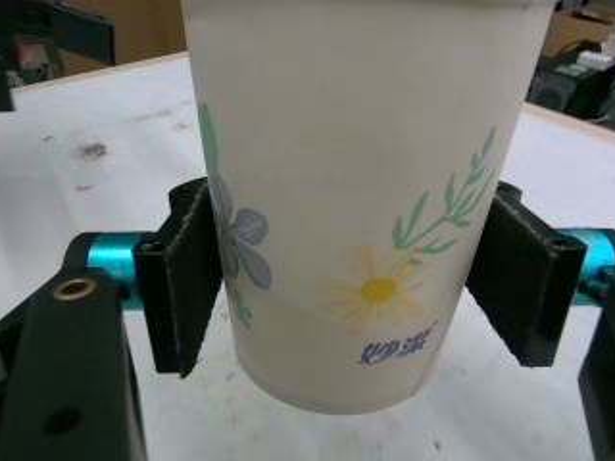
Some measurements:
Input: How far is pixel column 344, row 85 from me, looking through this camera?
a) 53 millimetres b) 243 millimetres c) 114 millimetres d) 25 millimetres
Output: a
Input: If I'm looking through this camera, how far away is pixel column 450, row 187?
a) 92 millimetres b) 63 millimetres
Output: b
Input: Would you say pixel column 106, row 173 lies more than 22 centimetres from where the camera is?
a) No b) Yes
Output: b
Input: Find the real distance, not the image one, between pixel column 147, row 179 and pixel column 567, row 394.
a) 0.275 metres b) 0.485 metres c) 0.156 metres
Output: a
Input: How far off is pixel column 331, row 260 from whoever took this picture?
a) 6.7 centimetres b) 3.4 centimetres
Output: a
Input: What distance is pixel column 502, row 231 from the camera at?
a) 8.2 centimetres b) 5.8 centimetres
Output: a
